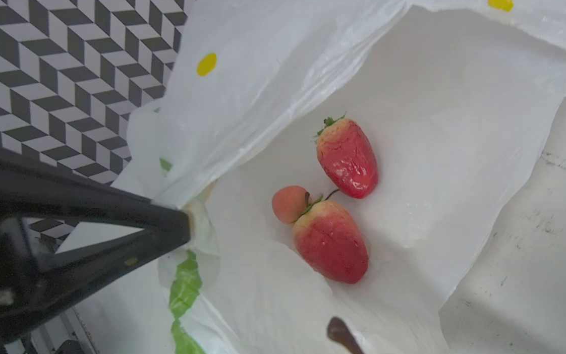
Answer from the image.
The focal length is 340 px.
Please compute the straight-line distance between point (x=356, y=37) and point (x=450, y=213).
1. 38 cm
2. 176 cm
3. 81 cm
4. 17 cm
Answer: 4.
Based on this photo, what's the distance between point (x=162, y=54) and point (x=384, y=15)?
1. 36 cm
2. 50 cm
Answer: 2.
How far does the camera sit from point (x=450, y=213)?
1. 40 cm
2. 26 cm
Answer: 2.
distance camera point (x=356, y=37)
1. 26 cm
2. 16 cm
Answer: 2.
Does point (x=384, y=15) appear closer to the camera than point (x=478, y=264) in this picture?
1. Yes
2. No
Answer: 1.
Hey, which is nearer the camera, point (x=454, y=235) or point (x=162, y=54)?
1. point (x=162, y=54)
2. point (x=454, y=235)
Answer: 2.
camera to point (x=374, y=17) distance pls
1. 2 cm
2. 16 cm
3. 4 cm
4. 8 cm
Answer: 2.
